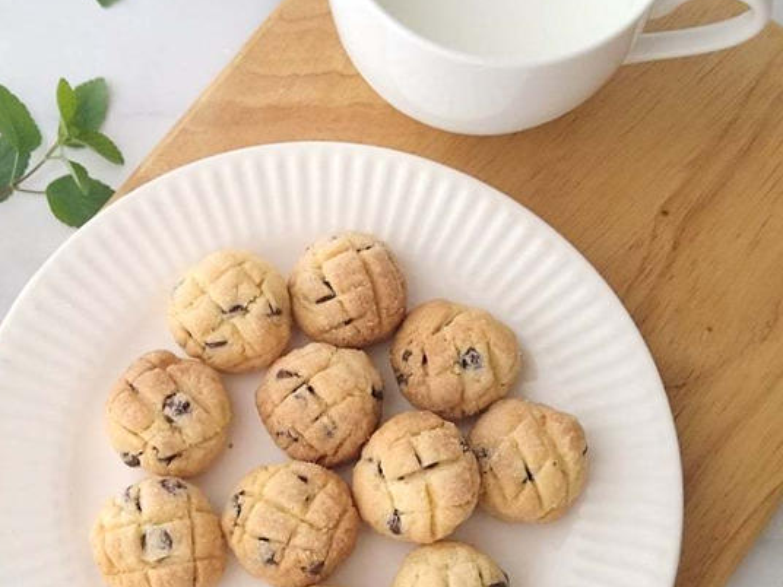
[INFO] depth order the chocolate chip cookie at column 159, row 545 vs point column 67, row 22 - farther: Point column 67, row 22
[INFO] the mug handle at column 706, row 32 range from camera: 53 cm
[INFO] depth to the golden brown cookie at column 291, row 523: 52 cm
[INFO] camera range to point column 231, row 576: 54 cm
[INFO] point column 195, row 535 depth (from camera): 52 cm
